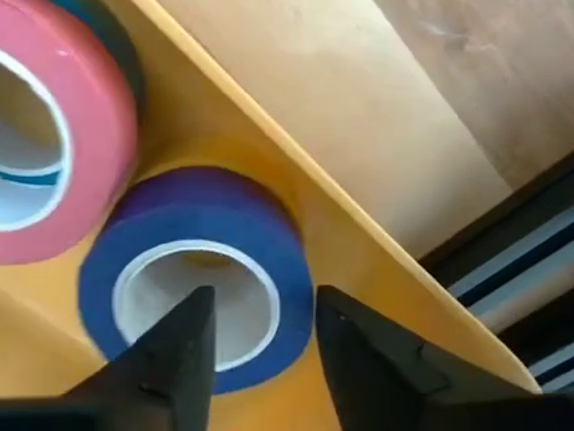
Prompt: If you read the photo like a line of English text, does the blue tape roll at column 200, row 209 come after or before the middle?
(A) before
(B) after
Response: (A) before

Prompt: Would turning the camera right swing it toward or away from the blue tape roll?
(A) toward
(B) away from
Response: (B) away from

